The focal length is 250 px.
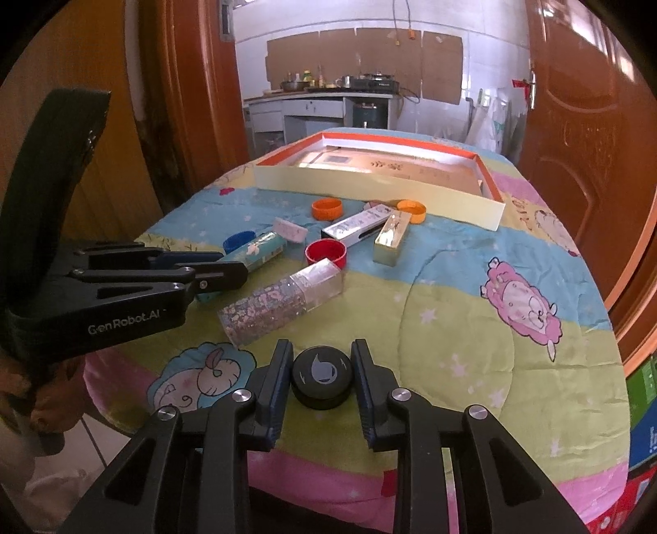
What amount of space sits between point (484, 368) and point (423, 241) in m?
0.12

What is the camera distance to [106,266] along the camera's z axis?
0.12 metres

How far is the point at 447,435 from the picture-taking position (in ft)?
0.20

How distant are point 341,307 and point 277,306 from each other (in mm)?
41

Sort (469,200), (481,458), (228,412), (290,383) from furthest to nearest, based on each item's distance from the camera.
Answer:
(469,200) → (290,383) → (228,412) → (481,458)

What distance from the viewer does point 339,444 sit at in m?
0.10

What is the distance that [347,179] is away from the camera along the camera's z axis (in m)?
0.26

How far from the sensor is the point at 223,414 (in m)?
0.06

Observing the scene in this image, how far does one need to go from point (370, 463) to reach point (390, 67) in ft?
7.78

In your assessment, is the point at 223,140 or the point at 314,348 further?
the point at 223,140

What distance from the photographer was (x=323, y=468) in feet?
0.30

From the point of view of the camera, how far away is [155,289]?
0.09 m

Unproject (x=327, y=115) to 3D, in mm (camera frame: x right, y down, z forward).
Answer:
(24, -1208, 1564)

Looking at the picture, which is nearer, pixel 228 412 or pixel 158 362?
pixel 228 412

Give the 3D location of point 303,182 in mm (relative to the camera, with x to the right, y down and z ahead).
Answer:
(-25, -116, 281)

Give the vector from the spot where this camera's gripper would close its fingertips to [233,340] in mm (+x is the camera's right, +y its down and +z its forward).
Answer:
(-53, -2, 9)

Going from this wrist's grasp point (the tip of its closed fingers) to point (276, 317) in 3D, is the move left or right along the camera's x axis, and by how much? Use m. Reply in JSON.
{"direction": "left", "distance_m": 0.029}

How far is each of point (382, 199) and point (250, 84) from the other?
2.73 meters

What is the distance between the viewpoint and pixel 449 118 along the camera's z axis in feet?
5.18

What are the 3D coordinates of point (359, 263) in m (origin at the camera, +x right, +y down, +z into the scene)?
(0.027, -0.013, 0.192)

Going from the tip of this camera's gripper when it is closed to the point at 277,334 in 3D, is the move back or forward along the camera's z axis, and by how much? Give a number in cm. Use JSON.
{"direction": "forward", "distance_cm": 1.9}

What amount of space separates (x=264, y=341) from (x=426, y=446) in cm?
11.3

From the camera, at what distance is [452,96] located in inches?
57.47

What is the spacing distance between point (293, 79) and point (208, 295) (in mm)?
2524

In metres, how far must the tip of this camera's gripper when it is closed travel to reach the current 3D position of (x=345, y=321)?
0.03

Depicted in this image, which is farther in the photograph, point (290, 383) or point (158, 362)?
point (158, 362)

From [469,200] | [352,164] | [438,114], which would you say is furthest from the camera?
[438,114]
